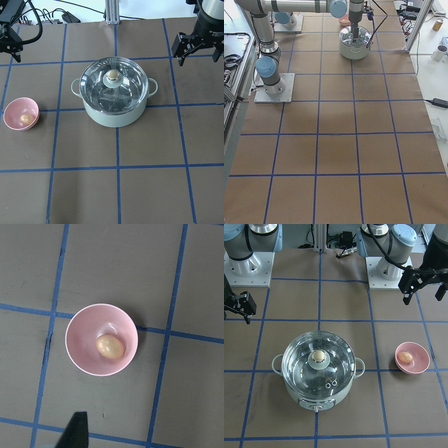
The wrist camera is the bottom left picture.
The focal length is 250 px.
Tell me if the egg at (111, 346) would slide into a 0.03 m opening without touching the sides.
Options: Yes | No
No

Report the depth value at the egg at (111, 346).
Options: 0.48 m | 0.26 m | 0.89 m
0.48 m

